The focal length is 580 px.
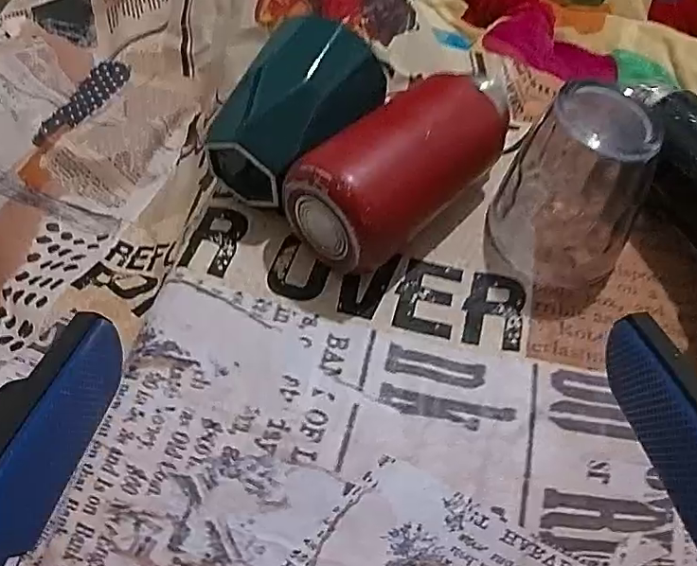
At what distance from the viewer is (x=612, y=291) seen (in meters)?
0.280

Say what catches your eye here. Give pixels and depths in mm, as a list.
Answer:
- red bottle (392, 169): 250 mm

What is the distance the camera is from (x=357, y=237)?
0.241 metres

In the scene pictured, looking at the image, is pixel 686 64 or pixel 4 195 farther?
pixel 686 64

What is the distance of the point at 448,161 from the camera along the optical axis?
26.8 cm

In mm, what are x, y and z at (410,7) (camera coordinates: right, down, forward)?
(56, -247, 481)

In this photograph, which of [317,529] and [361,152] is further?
[361,152]

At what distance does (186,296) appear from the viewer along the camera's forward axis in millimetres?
265

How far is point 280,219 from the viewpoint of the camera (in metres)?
0.296

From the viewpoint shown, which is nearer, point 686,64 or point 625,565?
point 625,565

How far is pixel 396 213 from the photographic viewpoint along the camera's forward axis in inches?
9.81

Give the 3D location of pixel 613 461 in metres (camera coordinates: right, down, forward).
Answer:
(0.112, 0.083, 0.229)

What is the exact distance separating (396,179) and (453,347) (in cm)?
8.0

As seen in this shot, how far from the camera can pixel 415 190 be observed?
0.256m

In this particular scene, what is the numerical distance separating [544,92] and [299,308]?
14.60 inches

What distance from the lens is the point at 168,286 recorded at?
0.268m

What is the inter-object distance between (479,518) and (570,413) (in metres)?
0.063

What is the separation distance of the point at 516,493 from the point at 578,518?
0.029m
